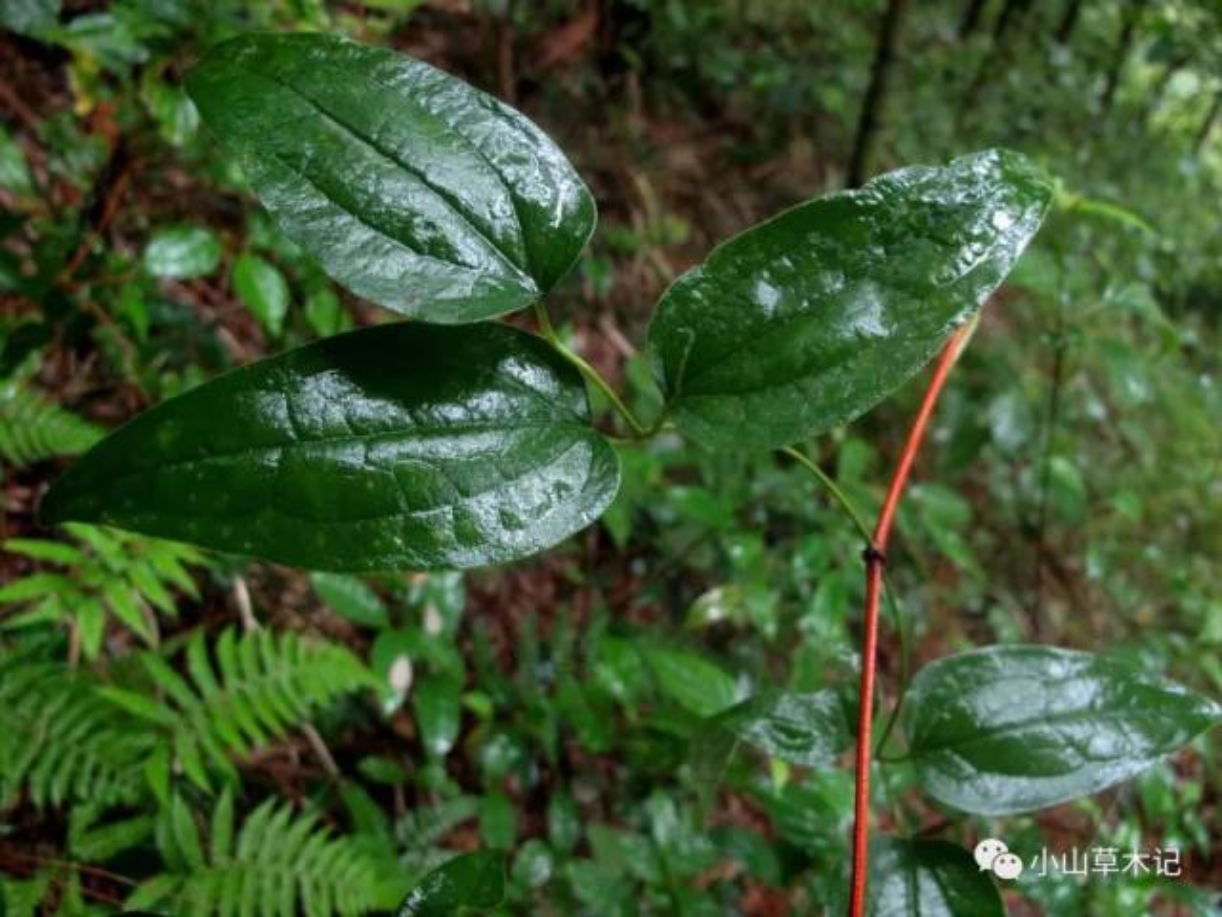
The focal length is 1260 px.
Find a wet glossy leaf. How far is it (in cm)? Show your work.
Pixel: (363, 457)
Edges: (60, 480), (604, 440)
Apparent size = √((604 - 60)² + (480 - 440)²) = 545 px
True size ≈ 9.0 cm
Distance = focal length · true size / apparent size = 1260 · 9.0 / 545 = 20.8 cm
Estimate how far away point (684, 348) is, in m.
0.23
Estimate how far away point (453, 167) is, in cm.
21.8
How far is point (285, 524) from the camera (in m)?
0.20
